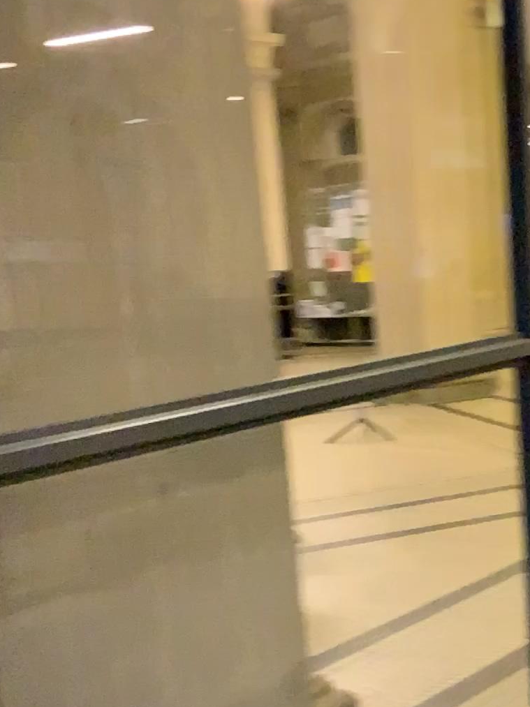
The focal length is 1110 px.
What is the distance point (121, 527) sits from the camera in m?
2.41

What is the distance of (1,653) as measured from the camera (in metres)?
2.23

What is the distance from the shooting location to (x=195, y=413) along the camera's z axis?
2.02m

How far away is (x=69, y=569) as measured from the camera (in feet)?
7.62

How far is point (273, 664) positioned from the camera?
108 inches

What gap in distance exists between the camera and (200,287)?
257 centimetres

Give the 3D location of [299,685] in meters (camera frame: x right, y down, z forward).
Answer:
(0.09, 0.89, 2.91)

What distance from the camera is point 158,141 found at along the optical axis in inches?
98.0

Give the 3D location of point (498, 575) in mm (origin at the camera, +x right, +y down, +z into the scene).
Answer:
(989, 937, 4592)

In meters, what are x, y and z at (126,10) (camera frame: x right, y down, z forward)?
(-0.29, -0.72, 2.43)

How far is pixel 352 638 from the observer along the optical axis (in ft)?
12.9

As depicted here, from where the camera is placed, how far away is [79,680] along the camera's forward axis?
7.69ft

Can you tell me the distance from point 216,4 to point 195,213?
47cm
